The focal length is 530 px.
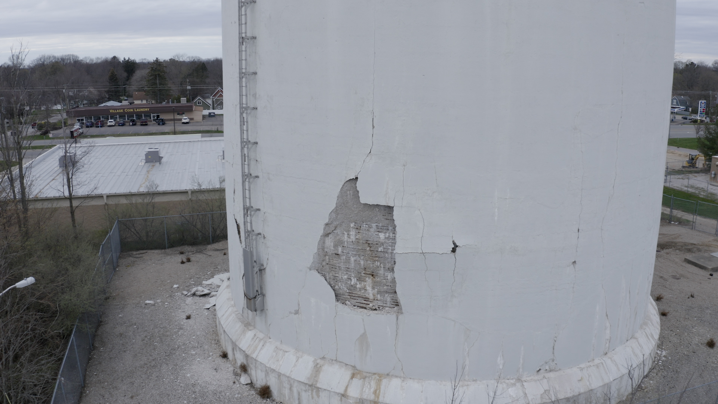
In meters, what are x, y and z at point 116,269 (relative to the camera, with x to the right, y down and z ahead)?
(-8.86, 2.47, 19.47)

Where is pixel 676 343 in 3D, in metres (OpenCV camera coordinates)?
(8.00, 3.57, 13.41)

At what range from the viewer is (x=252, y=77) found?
10.8 m

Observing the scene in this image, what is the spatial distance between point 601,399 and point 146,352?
10513mm

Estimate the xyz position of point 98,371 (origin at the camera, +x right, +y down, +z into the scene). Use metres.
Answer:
(-6.18, 4.02, 12.62)

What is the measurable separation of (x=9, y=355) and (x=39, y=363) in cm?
119

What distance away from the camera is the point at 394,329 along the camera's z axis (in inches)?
391

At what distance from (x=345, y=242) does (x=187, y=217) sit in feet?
50.8

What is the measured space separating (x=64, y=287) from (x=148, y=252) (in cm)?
747

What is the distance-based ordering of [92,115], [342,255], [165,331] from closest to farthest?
1. [342,255]
2. [165,331]
3. [92,115]

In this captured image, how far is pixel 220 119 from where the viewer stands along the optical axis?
3002 inches

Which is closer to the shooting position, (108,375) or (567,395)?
(567,395)

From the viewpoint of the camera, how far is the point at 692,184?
3681 centimetres

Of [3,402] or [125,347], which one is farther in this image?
[125,347]

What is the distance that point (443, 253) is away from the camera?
31.0ft

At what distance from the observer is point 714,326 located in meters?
14.5

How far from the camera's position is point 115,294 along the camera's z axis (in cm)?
1706

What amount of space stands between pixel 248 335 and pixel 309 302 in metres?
2.38

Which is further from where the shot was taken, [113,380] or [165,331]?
[165,331]

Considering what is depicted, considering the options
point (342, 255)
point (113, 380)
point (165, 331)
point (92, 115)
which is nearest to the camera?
point (342, 255)

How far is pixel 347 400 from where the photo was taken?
33.4 feet

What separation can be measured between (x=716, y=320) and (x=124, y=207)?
75.8 ft

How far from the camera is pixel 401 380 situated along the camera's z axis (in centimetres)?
1005
